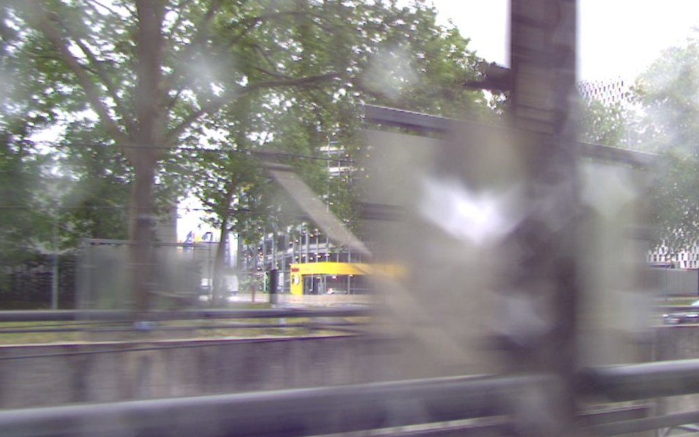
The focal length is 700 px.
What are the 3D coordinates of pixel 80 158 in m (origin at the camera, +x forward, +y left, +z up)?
(34.68, 12.90, 2.73)

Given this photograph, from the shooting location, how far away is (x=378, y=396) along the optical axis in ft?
35.7

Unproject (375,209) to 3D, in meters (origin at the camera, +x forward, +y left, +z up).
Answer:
(47.74, -1.83, 0.54)

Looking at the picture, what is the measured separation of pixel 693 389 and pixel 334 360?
347 inches

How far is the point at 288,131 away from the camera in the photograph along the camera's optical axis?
112 ft

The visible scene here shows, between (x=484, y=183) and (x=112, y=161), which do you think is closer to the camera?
(x=112, y=161)

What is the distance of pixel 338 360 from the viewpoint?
10.6 metres

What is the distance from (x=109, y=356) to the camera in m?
9.14

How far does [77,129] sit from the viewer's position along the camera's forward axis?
3666cm

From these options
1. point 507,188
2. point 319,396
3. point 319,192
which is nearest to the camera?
point 319,396

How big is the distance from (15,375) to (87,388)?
0.84 metres

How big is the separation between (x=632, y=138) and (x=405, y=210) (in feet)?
82.8

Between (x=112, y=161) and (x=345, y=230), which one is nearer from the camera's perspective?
(x=112, y=161)

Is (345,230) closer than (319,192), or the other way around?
(319,192)

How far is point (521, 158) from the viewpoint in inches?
1676

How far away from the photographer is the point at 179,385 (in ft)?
31.2

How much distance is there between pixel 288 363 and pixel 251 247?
36.8 m

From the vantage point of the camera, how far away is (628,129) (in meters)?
53.3

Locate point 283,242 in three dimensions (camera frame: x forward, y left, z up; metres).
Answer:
(23.92, 2.24, -0.81)

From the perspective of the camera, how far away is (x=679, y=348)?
14423 millimetres

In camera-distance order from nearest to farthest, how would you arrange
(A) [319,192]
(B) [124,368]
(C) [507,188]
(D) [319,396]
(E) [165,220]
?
(E) [165,220], (B) [124,368], (D) [319,396], (A) [319,192], (C) [507,188]

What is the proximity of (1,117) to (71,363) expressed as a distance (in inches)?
1105

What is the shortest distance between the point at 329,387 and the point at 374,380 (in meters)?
0.83
